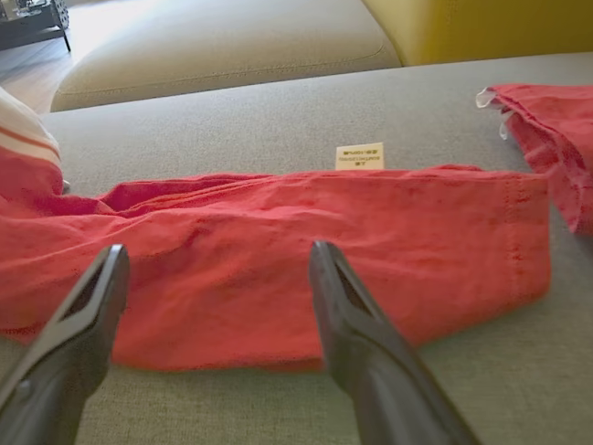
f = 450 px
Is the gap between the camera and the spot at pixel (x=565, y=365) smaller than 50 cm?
Yep.
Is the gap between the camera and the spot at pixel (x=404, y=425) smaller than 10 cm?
Yep.
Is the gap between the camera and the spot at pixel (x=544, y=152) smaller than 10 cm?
Nope.
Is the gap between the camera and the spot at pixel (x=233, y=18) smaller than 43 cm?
Nope.
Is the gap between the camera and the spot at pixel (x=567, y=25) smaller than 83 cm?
Yep.
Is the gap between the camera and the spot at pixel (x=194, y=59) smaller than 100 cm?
Yep.
